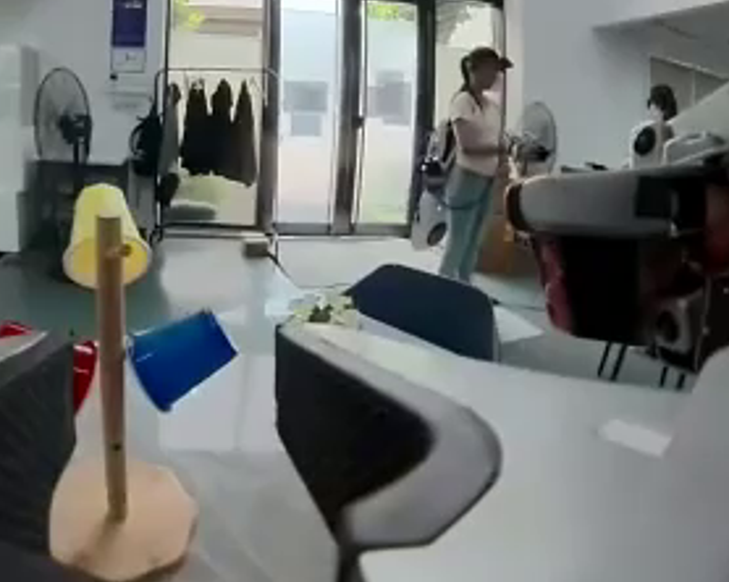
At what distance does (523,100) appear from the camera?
3.958 metres

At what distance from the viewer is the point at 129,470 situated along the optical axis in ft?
1.387

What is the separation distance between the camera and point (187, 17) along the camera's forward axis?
102.87 inches

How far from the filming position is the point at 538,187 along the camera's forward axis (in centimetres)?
21.7

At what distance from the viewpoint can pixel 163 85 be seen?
2.579m

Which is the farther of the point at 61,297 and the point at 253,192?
the point at 253,192

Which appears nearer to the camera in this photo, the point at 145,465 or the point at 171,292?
the point at 145,465

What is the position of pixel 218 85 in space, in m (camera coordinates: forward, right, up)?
(2.646, -1.036, 1.564)

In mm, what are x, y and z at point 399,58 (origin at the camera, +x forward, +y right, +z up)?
(3624, 501, 2169)

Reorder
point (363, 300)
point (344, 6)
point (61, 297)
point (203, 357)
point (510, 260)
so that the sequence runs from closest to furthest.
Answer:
point (203, 357)
point (363, 300)
point (61, 297)
point (344, 6)
point (510, 260)

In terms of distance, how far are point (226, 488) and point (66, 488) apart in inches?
6.98

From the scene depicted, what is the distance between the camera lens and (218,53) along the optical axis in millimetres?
2872

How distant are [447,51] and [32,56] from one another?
3976 millimetres

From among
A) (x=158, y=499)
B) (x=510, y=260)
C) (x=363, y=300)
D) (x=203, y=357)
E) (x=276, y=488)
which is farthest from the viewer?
(x=510, y=260)

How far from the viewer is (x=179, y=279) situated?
8.536 ft

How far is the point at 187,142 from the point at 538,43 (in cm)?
370.3

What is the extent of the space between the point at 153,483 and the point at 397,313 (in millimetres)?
667

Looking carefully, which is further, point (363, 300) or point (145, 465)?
point (363, 300)

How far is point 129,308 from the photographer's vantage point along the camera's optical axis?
6.888 ft

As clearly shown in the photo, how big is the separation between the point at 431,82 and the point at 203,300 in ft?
10.007

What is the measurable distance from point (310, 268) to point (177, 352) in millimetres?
2930

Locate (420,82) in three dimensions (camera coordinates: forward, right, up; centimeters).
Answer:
(377.3, 68.6, 195.9)

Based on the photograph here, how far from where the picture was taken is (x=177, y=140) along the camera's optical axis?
2.669m
